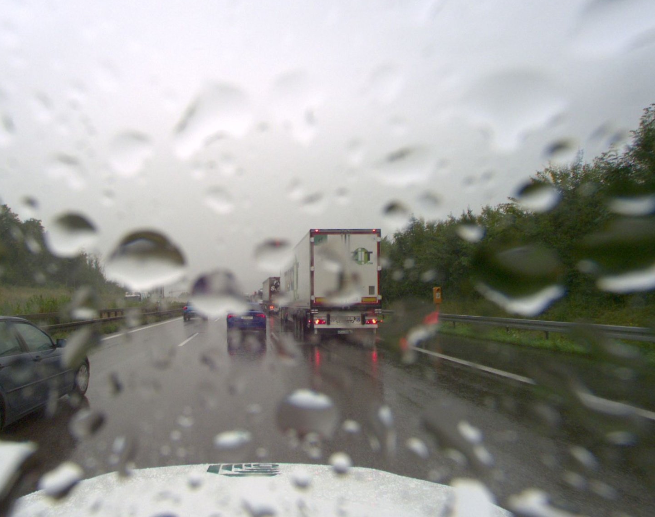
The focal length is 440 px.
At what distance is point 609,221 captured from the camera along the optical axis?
18.3 m

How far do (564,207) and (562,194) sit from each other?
6.85 ft

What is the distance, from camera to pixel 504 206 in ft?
84.3

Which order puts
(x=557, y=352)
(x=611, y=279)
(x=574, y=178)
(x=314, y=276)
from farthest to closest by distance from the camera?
(x=574, y=178) > (x=611, y=279) > (x=314, y=276) > (x=557, y=352)

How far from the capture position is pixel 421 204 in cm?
1659

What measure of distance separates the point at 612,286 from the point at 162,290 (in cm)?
3346

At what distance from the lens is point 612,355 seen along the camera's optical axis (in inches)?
474

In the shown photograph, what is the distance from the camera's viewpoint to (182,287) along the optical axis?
132 ft

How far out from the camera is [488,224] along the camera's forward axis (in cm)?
2719

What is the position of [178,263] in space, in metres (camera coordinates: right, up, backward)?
(-14.42, -0.45, -40.17)

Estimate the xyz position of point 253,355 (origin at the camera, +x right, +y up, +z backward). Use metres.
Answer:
(-3.21, -4.06, -18.01)

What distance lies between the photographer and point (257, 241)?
45469 millimetres

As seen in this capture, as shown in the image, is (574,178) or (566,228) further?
(574,178)

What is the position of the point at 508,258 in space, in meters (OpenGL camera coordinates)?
(7.78, -0.10, -22.12)

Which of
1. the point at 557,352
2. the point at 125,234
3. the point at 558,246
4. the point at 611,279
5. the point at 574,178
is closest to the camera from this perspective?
the point at 557,352

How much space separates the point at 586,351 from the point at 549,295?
30.5 feet

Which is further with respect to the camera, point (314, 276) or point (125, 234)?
point (125, 234)

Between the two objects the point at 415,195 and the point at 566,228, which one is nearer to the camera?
the point at 415,195

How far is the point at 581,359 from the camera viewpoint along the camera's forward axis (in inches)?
510

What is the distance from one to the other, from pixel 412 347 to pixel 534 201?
40.3 ft

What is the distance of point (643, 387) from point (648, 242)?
6.57 m

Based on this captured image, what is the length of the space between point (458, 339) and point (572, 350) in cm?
622

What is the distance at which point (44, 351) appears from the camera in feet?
17.0
